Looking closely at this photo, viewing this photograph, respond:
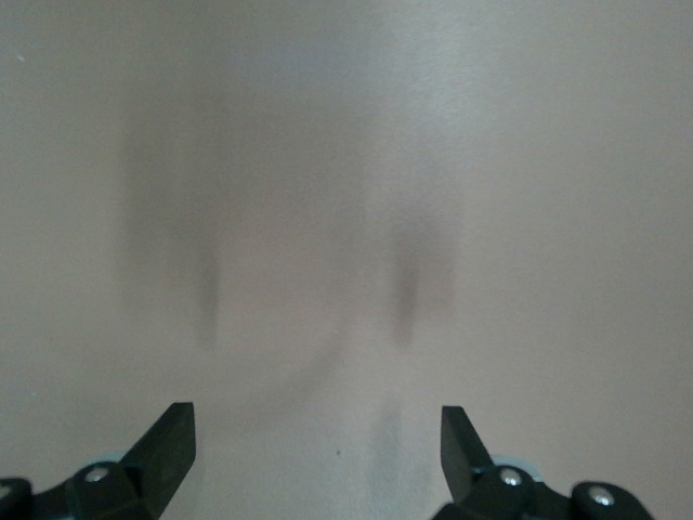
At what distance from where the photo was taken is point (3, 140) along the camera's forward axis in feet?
0.64

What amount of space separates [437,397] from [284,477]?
0.08 meters

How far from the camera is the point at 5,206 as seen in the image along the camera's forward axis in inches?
7.73

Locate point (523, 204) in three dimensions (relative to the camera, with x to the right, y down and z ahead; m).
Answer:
(0.083, -0.027, 0.200)

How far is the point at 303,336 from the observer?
0.654 feet

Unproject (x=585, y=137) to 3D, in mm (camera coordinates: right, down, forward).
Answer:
(113, -60, 200)

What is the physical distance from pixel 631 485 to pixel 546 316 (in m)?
0.09

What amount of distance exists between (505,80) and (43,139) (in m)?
0.22

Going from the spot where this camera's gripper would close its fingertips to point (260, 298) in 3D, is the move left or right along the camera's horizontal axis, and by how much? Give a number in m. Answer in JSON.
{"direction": "left", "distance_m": 0.031}

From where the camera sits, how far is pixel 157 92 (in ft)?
0.64

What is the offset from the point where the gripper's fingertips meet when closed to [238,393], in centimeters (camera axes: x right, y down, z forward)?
(-4.2, 0.3, 3.6)

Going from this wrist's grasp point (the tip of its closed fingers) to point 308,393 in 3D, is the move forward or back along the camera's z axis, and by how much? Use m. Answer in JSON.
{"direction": "forward", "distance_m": 0.036}

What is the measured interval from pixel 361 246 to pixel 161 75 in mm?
124

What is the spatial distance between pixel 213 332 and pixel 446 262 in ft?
0.38

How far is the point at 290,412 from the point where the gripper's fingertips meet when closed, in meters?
0.04

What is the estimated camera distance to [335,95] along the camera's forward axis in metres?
0.20

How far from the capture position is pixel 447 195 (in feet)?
0.65

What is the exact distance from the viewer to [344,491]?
0.659 ft

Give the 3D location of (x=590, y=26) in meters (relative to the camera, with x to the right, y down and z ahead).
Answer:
(0.116, -0.113, 0.199)

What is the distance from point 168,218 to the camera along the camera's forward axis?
197 millimetres

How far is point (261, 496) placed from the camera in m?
0.20

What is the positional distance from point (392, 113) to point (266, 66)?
0.207ft
